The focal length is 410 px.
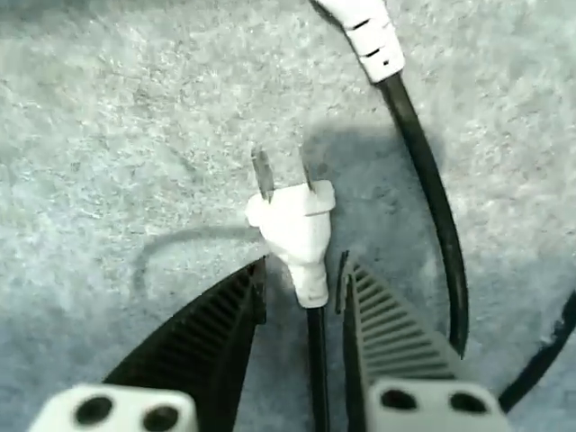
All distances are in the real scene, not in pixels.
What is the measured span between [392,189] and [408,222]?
11mm

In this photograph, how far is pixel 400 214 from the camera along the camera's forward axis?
115 mm

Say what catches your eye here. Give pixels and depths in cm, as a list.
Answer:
- grey carpet [91,136]: 10.7 cm
- white two-prong plug [293,226]: 11.2 cm

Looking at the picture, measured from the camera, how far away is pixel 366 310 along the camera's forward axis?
0.101 m

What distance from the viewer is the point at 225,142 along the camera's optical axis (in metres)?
0.107

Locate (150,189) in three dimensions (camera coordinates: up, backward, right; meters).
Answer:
(0.008, -0.113, -0.038)

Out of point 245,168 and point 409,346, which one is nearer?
point 409,346

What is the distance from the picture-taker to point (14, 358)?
0.140m

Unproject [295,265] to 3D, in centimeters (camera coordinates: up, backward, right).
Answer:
(-1.4, -11.8, 0.2)

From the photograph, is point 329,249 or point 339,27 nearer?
point 339,27

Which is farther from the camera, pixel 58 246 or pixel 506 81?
pixel 58 246

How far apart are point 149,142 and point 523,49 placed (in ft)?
0.314

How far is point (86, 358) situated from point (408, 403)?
113 millimetres

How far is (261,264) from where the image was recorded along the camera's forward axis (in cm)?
12.0

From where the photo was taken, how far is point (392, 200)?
113mm

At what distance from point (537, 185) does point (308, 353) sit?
0.086 metres

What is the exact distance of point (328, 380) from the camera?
0.143 meters

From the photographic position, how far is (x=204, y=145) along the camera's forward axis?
108mm
